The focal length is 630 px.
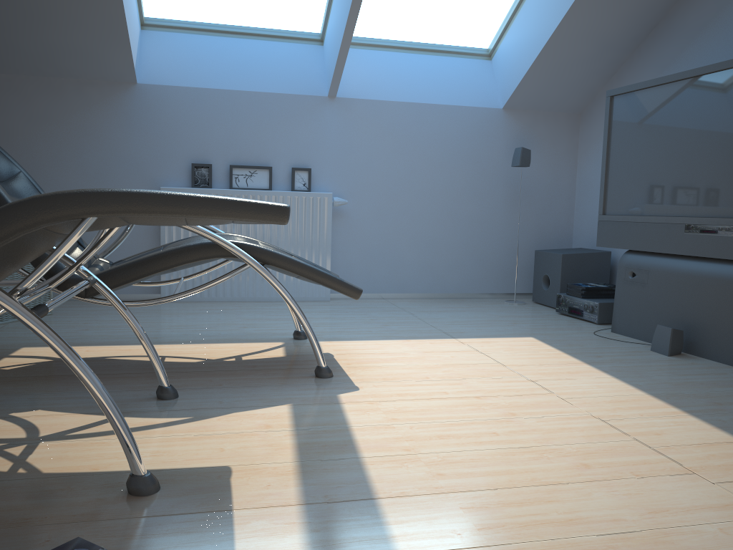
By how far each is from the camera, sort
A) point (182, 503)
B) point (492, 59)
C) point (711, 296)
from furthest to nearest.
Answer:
point (492, 59)
point (711, 296)
point (182, 503)

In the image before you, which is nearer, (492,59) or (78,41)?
(78,41)

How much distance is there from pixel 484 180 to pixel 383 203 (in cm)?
84

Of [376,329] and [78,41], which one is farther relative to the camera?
[78,41]

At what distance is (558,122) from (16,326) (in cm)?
411

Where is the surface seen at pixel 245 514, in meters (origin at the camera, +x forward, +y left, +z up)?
(1.41, 0.27, -0.53)

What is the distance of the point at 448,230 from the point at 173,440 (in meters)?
3.47

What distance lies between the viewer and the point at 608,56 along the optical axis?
451 cm

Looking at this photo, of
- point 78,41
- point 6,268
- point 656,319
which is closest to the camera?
point 6,268

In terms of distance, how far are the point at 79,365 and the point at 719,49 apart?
12.7ft

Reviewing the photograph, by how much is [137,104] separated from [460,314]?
2.64 meters

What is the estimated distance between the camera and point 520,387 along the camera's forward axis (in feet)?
8.27

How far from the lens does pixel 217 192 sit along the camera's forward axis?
4438mm

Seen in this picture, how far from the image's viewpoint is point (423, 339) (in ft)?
11.1

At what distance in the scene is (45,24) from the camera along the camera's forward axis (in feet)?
12.5

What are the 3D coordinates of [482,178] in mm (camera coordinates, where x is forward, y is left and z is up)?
(5012, -918, 760)

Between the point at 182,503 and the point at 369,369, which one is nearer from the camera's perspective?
the point at 182,503

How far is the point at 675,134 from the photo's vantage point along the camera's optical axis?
3.37 m

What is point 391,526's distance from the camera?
4.53 feet

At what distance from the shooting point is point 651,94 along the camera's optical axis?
354cm

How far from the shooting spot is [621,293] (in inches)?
146

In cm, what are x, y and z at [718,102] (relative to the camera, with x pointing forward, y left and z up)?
(312, -173, 85)

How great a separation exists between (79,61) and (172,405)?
2.94 metres
